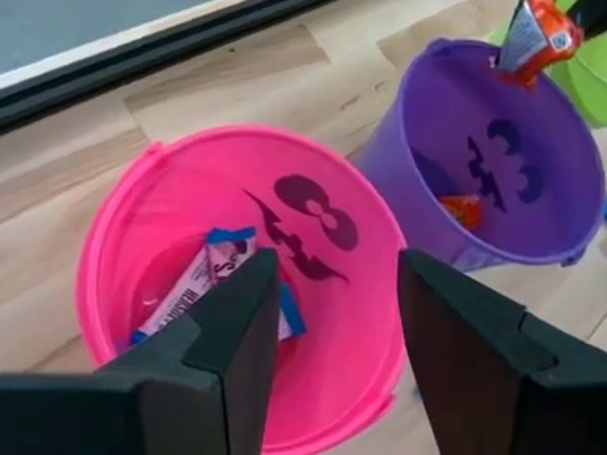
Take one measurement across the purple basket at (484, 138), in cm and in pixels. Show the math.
Actual size ~ 14.3 cm
Opposite edges: (388, 112), (600, 224)
Size in pixels = sqrt((600 - 388)**2 + (224 - 112)**2) = 240 px
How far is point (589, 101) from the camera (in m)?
0.37
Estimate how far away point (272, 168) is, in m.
0.27
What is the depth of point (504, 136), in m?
0.37
